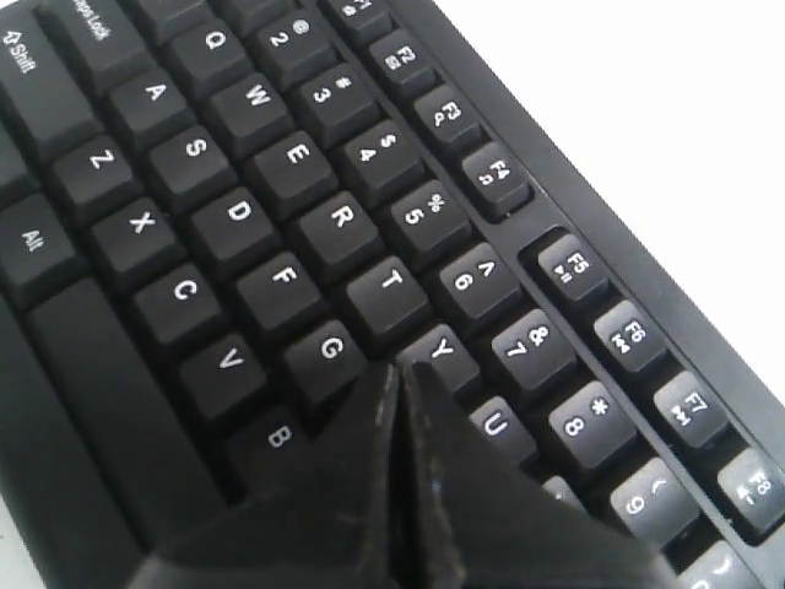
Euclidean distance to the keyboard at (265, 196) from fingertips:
2.5 in
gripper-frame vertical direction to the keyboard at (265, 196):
up
